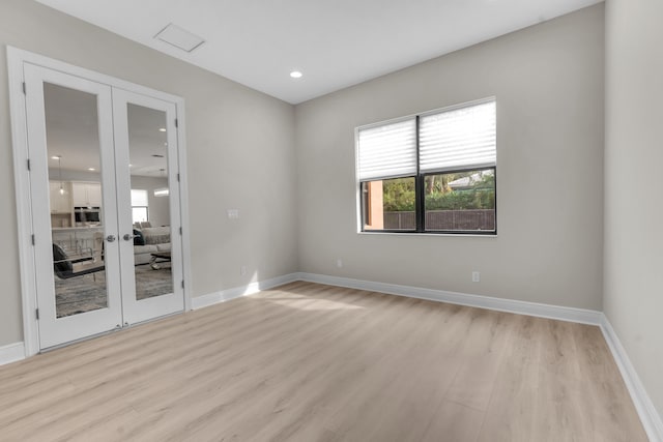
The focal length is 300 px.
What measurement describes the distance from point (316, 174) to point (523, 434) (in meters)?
4.38

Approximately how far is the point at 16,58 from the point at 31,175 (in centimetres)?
103

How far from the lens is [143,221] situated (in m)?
3.52

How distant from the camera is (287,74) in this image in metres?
4.32

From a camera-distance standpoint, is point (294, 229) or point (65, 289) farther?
point (294, 229)

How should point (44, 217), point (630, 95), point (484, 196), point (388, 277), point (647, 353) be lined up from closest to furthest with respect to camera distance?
point (647, 353), point (630, 95), point (44, 217), point (484, 196), point (388, 277)

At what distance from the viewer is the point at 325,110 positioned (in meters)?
5.12

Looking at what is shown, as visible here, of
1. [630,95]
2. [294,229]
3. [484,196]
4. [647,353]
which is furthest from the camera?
[294,229]

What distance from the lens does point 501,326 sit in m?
3.11

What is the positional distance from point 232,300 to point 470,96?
166 inches

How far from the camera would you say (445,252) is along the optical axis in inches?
156

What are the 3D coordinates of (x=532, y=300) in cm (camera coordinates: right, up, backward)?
(228, -90, -338)

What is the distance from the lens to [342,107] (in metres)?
4.91

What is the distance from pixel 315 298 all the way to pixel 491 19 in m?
3.99

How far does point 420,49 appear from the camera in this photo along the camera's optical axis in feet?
12.2

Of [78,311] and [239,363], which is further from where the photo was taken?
[78,311]

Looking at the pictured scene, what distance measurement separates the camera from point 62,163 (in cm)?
290

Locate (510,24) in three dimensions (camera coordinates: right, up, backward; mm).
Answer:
(1964, 2163, -3273)

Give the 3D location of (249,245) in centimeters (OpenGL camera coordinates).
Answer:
(-131, -39, -472)

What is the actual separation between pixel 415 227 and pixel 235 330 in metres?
2.73

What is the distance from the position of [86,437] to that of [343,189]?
4.04 metres

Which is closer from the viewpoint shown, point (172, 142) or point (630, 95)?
point (630, 95)

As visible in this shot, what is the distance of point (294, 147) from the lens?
5.57 m
